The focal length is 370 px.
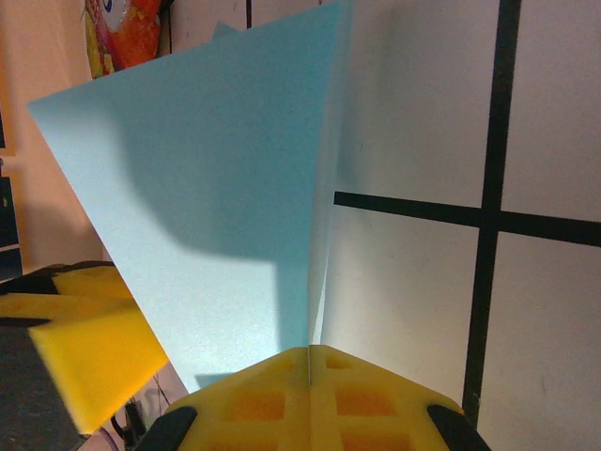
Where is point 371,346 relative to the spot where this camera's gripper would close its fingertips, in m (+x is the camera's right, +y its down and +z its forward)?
(0.018, -0.001, 0.013)

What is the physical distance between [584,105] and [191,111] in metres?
0.09

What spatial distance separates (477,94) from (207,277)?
0.09 m

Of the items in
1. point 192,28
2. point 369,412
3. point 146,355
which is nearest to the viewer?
point 369,412

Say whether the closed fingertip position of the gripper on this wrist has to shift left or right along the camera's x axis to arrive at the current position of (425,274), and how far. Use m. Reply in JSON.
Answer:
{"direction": "right", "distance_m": 0.028}

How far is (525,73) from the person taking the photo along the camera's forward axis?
2.58 inches

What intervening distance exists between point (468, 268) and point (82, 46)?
27.42 inches

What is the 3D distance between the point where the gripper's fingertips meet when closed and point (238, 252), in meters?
0.04

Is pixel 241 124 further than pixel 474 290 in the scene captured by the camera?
Yes

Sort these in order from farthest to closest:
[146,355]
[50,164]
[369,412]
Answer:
[50,164], [146,355], [369,412]

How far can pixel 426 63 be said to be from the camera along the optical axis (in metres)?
0.08

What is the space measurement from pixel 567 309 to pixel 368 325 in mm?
52

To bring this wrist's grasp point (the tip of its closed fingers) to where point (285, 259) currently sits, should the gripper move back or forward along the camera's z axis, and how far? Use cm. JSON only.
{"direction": "forward", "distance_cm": 2.0}

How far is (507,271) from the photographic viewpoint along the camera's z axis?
7.2 centimetres

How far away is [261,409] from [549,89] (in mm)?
77

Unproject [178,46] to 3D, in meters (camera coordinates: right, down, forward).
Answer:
(-0.068, -0.103, 0.208)

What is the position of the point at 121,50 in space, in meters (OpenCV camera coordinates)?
(-0.107, -0.107, 0.220)

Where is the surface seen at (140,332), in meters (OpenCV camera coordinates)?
(-0.051, 0.033, 0.118)

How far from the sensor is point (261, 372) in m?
0.08

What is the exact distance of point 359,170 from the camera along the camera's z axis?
0.10 metres

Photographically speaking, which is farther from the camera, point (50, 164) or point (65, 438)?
point (50, 164)

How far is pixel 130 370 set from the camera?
114 millimetres

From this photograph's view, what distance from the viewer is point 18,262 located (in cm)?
58.1

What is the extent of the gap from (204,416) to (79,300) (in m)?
0.09

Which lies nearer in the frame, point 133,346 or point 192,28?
point 133,346

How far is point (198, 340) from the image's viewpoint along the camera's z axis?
0.413ft

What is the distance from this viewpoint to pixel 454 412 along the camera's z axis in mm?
61
